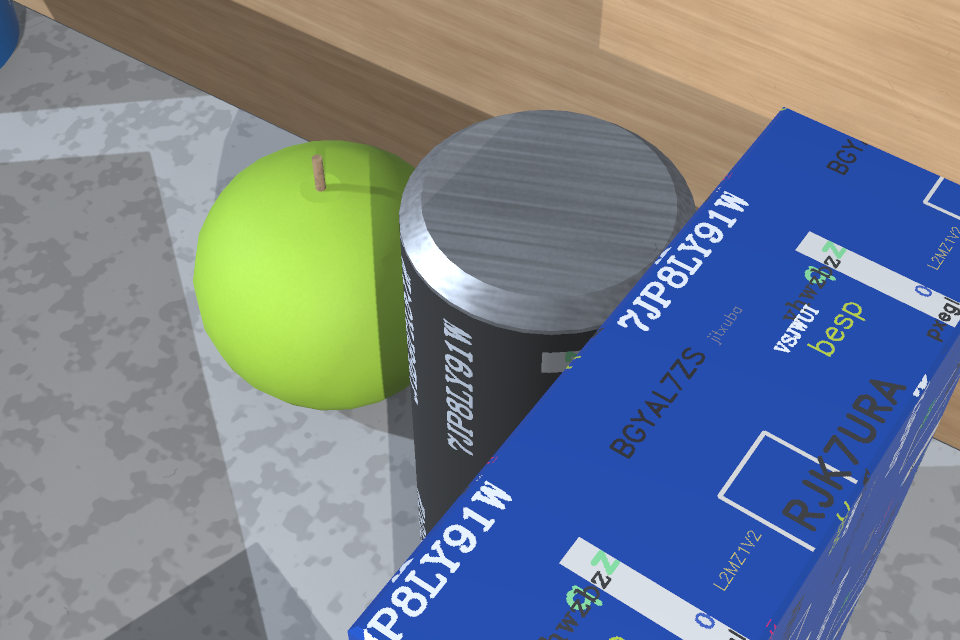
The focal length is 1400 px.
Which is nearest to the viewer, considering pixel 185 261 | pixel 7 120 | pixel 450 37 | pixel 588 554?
pixel 588 554

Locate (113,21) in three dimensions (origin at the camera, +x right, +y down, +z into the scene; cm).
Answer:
(-29.9, -24.3, 114.0)

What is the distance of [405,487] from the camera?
1.197ft

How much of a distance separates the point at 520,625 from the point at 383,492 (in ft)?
0.733

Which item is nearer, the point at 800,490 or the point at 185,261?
the point at 800,490

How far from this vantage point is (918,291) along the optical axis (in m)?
0.171

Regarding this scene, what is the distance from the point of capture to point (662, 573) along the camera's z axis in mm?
147

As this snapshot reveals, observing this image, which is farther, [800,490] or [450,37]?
[450,37]

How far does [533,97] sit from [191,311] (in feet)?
1.800

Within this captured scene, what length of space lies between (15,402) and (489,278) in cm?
19.8

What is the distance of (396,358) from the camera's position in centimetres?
34.5

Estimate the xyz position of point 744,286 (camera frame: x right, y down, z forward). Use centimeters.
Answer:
(3.2, -0.4, 17.1)

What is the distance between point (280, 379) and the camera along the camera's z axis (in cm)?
34.6

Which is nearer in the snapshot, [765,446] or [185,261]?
[765,446]

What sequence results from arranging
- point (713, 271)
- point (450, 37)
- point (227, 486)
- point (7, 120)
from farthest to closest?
point (450, 37) → point (7, 120) → point (227, 486) → point (713, 271)

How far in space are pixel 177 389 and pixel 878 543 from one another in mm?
215

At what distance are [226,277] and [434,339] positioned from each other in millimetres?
106

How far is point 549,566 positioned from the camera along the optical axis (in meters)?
0.147

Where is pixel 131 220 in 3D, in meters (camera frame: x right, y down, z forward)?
(-0.106, -0.030, 0.424)

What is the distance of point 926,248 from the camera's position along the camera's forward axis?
17.5cm

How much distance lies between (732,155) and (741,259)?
0.696 meters

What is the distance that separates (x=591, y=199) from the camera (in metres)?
0.245

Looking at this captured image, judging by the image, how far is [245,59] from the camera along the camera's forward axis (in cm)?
107.2
